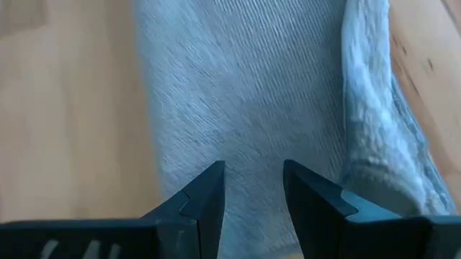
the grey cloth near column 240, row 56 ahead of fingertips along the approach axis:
4.3 cm
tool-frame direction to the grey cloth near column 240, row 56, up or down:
up
